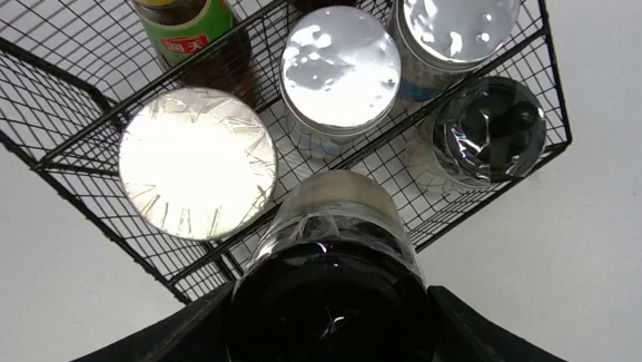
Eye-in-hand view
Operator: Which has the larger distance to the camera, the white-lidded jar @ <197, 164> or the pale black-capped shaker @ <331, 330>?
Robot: The white-lidded jar.
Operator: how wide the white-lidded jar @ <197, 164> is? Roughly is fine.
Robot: About 6 cm.
